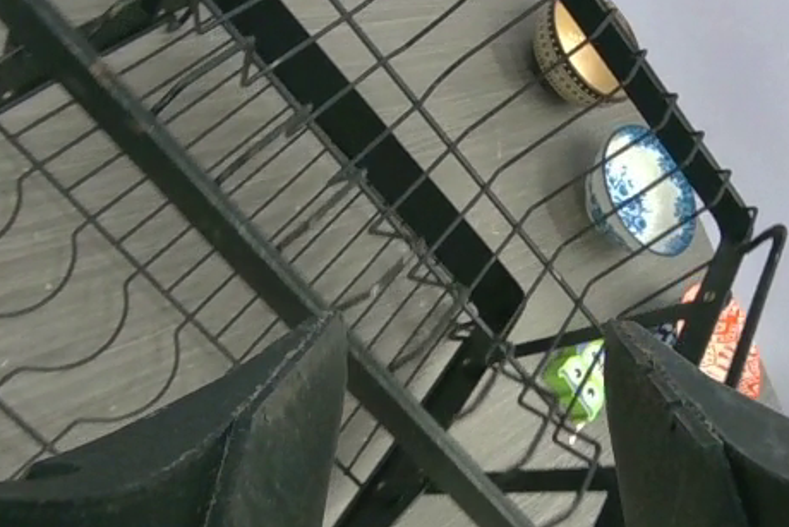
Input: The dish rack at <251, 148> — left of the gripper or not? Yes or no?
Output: Yes
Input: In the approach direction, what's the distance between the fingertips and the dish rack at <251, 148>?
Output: 266 millimetres
